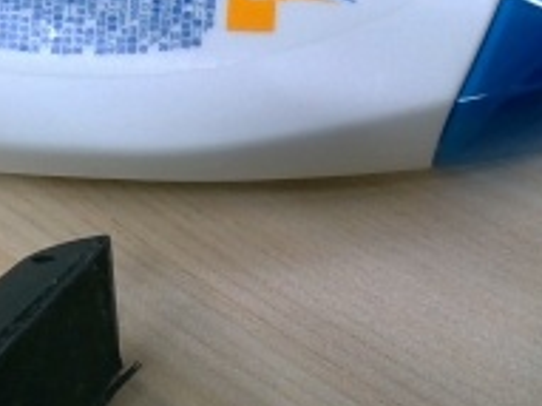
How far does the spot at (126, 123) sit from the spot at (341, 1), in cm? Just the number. 3.8
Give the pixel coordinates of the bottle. (143, 38)
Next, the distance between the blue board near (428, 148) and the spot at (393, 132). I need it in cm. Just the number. blue board not found
